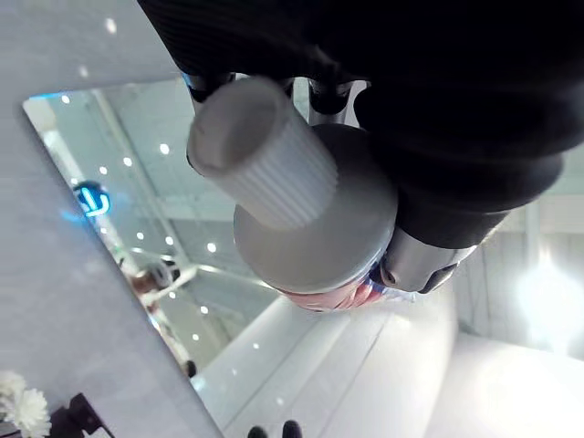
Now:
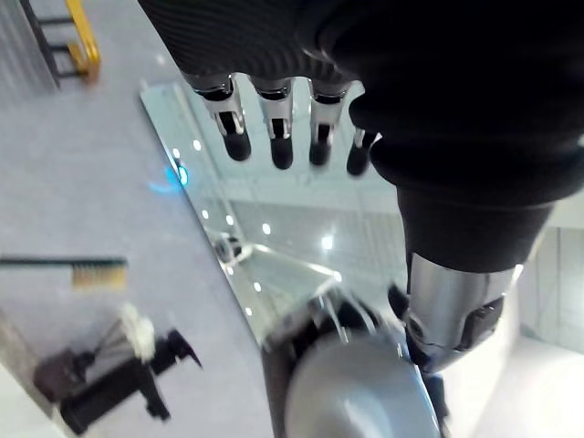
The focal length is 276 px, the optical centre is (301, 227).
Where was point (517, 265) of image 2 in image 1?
on the gripper
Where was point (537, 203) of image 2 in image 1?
on the gripper
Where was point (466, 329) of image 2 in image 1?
on the gripper
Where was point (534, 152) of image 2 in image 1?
on the gripper
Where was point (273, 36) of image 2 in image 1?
on the gripper
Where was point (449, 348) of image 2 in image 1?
on the gripper
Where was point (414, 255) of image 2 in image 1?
on the gripper
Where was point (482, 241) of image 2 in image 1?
on the gripper
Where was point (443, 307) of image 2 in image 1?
on the gripper
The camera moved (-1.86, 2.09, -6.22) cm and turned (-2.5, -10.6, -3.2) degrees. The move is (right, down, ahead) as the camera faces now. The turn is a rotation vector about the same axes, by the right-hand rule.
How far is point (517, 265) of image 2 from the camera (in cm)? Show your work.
Match in image 1: it moves with the camera, so can't triangulate
Depth ≈ 7.7 cm
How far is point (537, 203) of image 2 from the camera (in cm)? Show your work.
Match in image 1: it moves with the camera, so can't triangulate
Depth ≈ 5.9 cm
